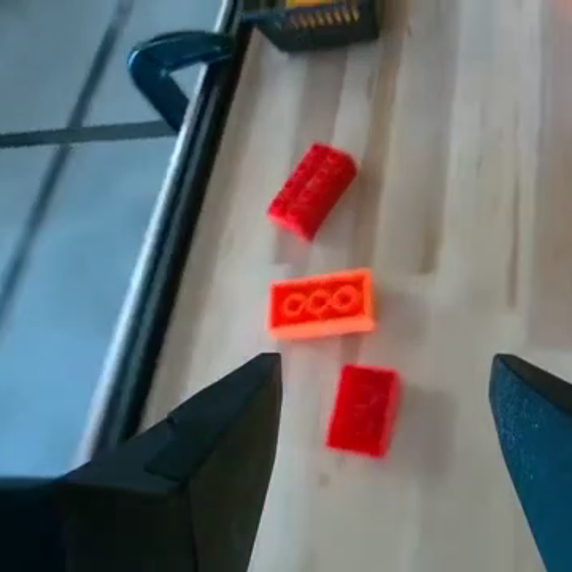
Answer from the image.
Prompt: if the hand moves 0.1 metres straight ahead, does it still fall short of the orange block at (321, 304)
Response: Yes.

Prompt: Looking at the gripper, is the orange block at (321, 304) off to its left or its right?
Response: Left.

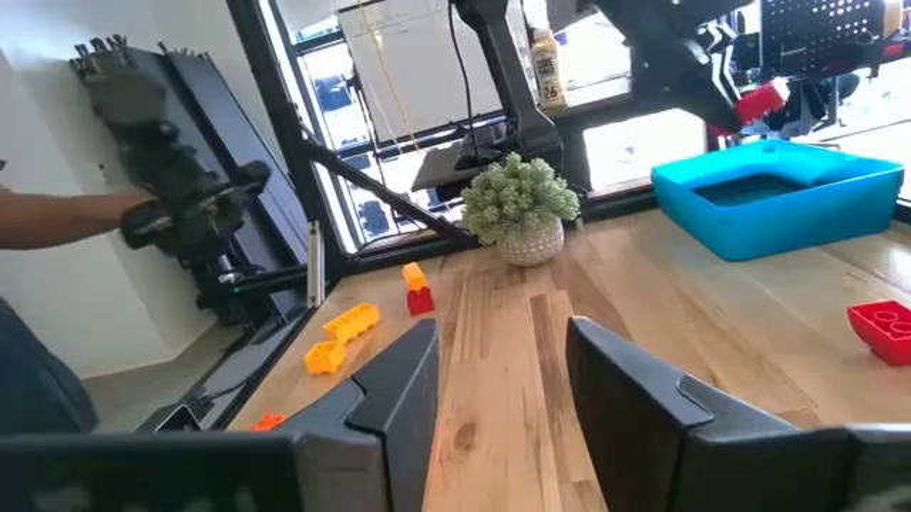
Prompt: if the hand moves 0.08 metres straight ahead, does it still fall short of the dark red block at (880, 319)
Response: Yes.

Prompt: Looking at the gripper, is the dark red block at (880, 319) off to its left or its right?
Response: Right.

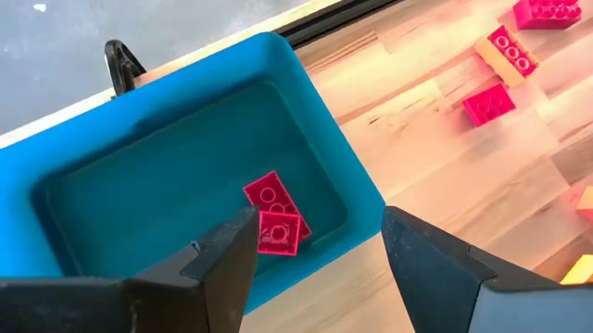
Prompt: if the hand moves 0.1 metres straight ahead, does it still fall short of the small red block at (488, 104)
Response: Yes.

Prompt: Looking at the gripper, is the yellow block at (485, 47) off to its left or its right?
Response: Right.

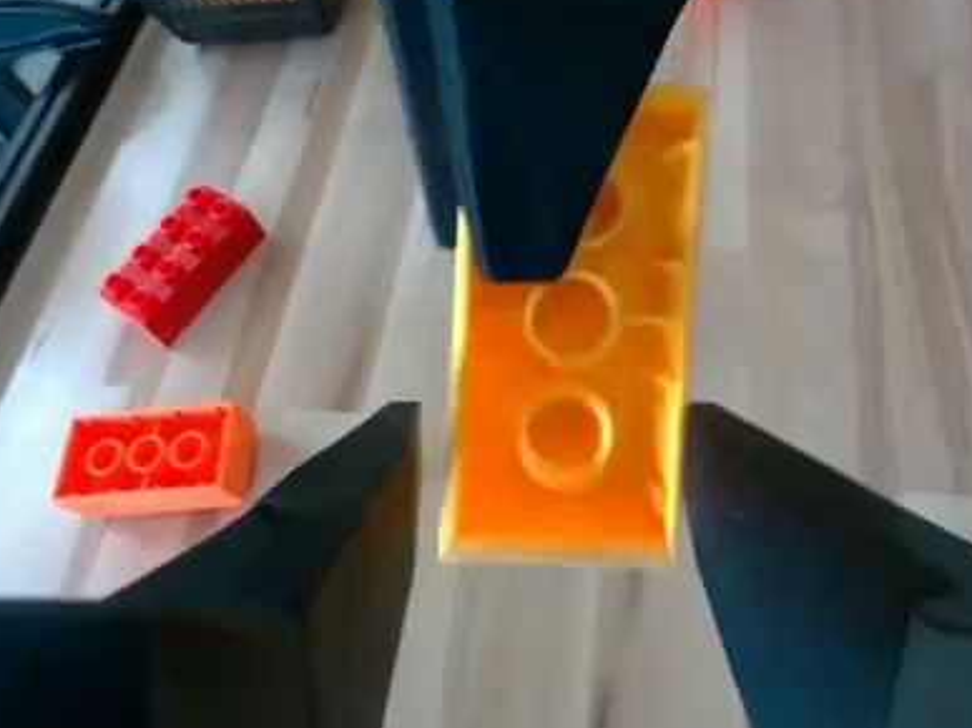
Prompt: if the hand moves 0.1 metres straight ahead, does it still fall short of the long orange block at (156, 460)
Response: Yes.

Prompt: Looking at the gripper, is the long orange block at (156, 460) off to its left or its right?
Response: Left.

